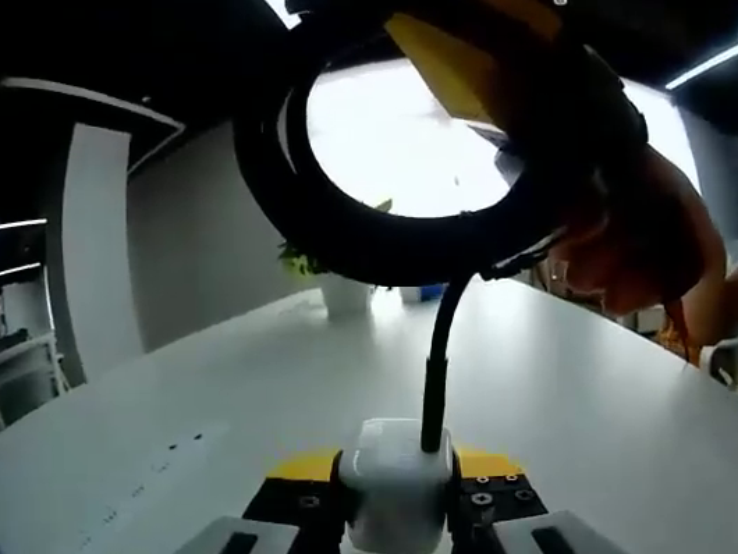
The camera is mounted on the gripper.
Depth to the surface at <371, 128>, please.
Answer:
207.4 cm
Which is nearest the camera out of the surface at <165, 312> and the surface at <386, 142>?
Answer:
The surface at <386, 142>
How far is the surface at <522, 361> from where the picture was taken?
Answer:
32.2 cm
Looking at this photo, what's the depth of the surface at <450, 476>?
Answer:
8.1 cm
Is the surface at <383, 505> at less than 12 cm from the camera?
Answer:
Yes
how far the surface at <386, 142> from the surface at <165, 312>
Answer:
261.2 cm
Estimate depth: the surface at <269, 485>.
Answer:
7.5 cm
